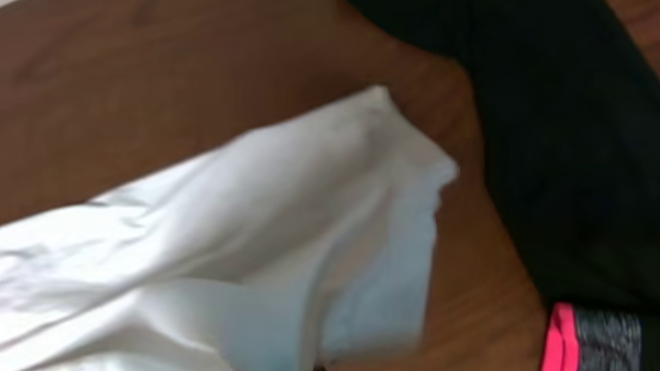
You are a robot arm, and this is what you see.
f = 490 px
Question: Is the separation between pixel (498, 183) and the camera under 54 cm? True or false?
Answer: true

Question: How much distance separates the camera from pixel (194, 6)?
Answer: It's 50.5 cm away.

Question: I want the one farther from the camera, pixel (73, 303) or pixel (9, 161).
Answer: Pixel (9, 161).

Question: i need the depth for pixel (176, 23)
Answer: Pixel (176, 23) sits about 49.8 cm away.

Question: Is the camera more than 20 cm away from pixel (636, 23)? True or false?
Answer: true

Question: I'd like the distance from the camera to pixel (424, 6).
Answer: It's roughly 46.5 cm from the lens.

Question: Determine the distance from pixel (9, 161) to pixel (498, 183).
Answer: Somewhere around 44.8 cm.

